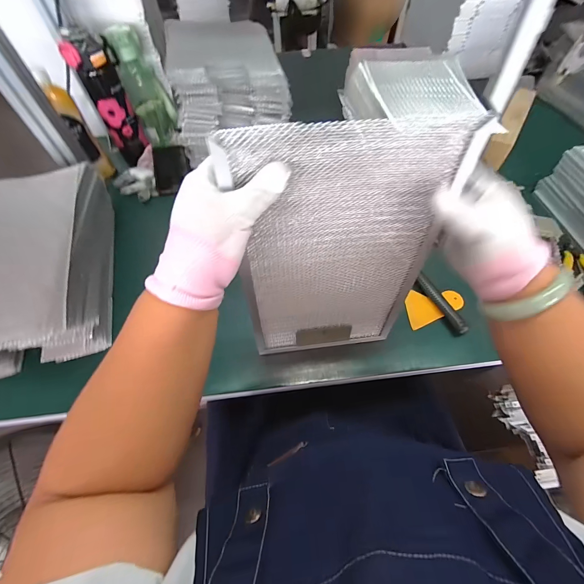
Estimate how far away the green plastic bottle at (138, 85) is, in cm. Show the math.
Edges: (119, 23), (171, 144)
Physical size ≈ 31.6 cm
Apparent size = √((171 - 119)² + (144 - 23)²) = 132 px
Focal length ≈ 290 px
Distance from the camera = focal length · physical size / apparent size = 290 · 31.6 / 132 = 69.4 cm
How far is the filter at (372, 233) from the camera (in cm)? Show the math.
Edges: (208, 140), (487, 140)
Physical size ≈ 32.6 cm
Apparent size = 487 - 208 = 279 px
Distance from the camera = focal length · physical size / apparent size = 290 · 32.6 / 279 = 33.9 cm
